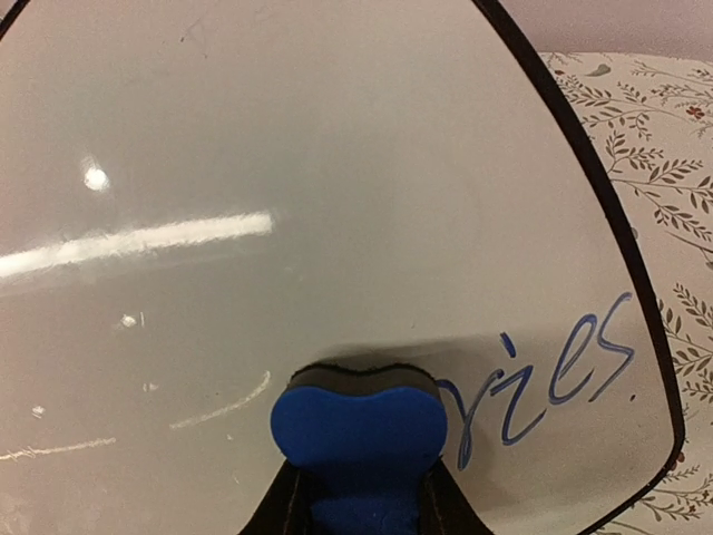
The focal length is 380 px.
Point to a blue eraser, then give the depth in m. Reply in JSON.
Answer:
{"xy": [359, 424], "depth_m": 0.076}

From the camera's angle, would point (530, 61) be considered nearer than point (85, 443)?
Yes

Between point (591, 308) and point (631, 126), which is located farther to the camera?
point (631, 126)

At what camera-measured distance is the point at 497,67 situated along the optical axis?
0.267 feet

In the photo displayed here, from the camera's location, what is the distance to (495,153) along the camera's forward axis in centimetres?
8.8

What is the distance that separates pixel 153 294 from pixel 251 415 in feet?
0.14

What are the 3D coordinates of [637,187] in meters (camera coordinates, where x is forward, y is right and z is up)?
(0.201, 0.184, 0.051)

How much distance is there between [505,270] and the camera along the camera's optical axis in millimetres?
93

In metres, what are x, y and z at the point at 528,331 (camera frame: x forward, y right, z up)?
(0.096, 0.047, -0.018)

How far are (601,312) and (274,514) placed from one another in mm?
100

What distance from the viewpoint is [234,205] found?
91 mm

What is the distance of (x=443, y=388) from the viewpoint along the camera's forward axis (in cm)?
9.8

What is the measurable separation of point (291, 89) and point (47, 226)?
0.08 meters

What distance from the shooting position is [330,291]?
9.5 cm

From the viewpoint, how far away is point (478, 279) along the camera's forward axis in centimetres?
9.4

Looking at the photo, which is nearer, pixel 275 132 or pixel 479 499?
pixel 275 132

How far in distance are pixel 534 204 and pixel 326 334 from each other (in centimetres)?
6.3

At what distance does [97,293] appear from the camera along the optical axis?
0.09 m
